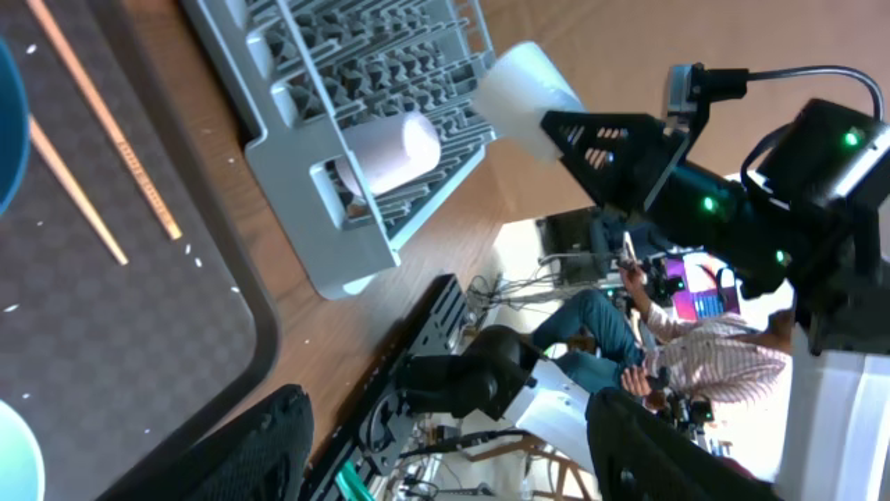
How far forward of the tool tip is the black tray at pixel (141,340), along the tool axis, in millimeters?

168 mm

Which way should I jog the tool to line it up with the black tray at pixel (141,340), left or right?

Left

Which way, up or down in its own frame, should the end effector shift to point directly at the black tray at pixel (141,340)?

Down

